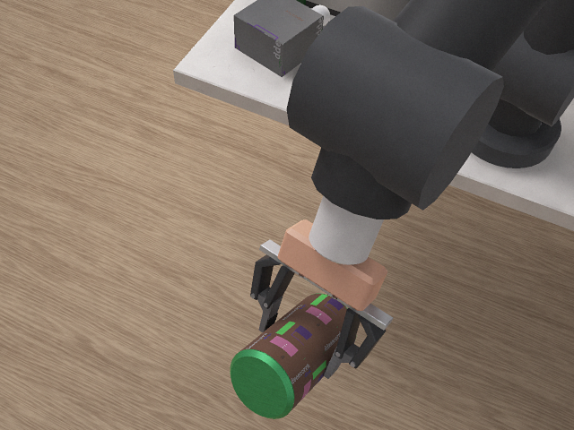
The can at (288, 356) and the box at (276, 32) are 21 inches apart.
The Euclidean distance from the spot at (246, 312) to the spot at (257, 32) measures 30 inches.
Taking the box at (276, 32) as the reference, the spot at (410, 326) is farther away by 23 inches.
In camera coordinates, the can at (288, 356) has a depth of 20 inches.
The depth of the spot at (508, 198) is 32 inches.
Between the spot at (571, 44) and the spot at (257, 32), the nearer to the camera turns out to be the spot at (571, 44).
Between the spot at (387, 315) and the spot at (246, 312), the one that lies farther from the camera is the spot at (246, 312).
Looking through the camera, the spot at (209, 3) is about 85 inches away.
